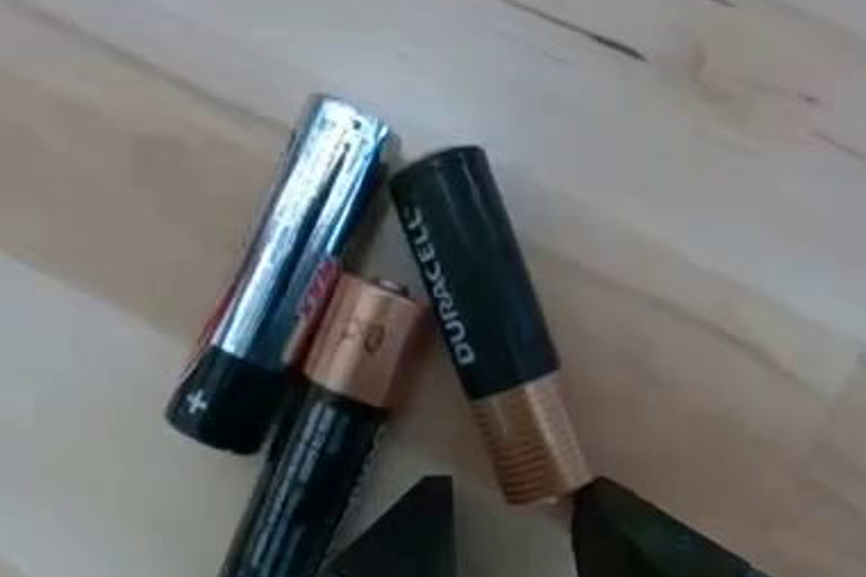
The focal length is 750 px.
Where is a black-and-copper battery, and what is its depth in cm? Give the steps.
Location: (376, 323)
Endpoints: (279, 431), (365, 467)
Size in pixels = √((365 - 279)² + (467 - 431)²) = 93 px
Physical size ≈ 1.3 cm
Distance = focal length × physical size / size in pixels = 750 × 1.3 / 93 = 10.5 cm
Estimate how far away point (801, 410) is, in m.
0.109
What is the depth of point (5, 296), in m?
0.110
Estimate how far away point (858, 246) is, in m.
0.107
